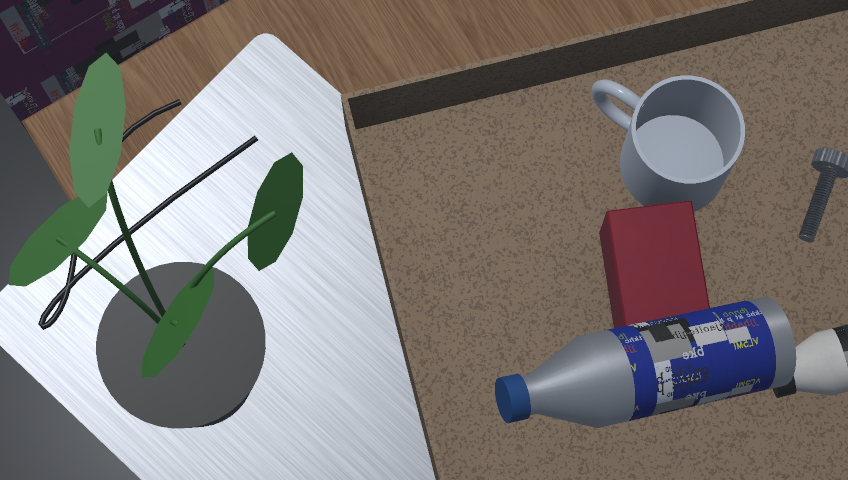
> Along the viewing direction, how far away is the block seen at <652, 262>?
Around 1.27 meters.
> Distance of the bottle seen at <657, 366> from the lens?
Around 1.19 meters.
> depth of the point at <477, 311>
Around 1.33 meters.
